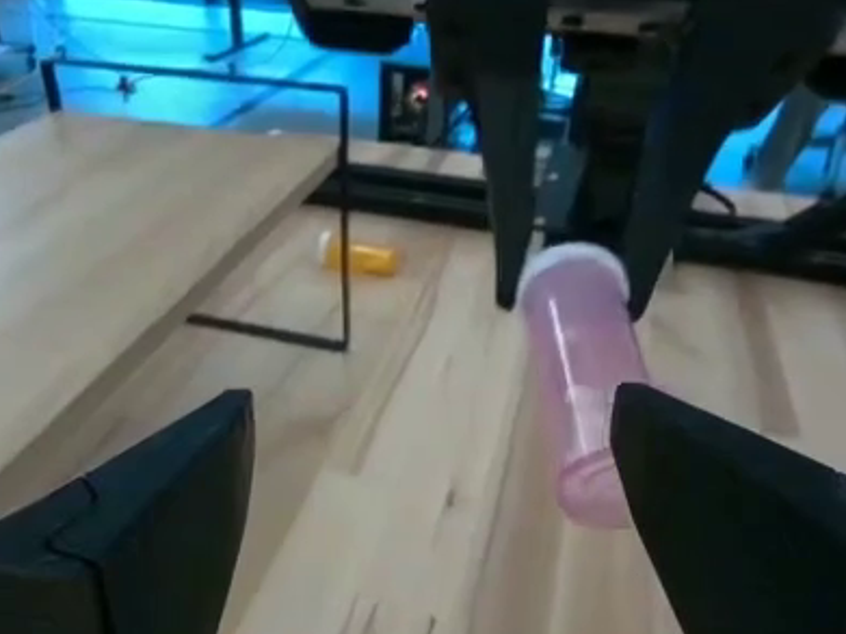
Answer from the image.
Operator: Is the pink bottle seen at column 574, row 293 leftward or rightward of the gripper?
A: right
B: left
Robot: A
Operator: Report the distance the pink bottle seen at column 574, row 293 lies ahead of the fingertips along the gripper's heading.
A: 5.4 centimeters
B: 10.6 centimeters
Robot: A
